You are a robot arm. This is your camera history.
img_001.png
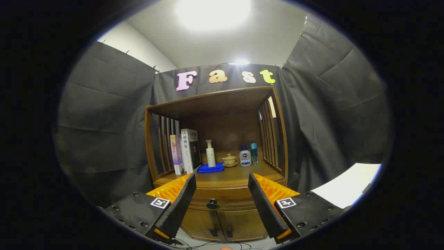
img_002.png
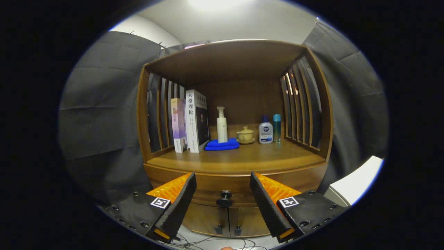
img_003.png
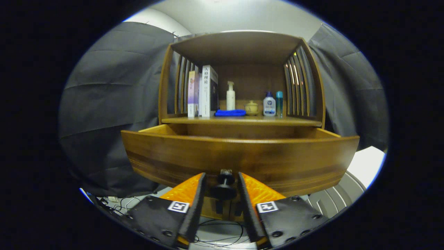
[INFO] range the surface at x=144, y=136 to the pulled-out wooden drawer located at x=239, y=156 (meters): 0.172
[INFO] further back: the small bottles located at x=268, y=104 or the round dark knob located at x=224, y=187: small bottles
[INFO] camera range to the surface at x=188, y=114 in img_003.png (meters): 0.475
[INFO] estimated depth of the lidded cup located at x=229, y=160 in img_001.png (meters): 0.613
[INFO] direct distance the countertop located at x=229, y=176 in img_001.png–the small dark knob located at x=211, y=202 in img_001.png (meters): 0.168
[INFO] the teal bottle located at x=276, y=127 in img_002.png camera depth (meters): 0.470
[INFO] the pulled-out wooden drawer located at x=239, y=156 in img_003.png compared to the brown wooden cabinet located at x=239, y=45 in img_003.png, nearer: pulled-out wooden drawer
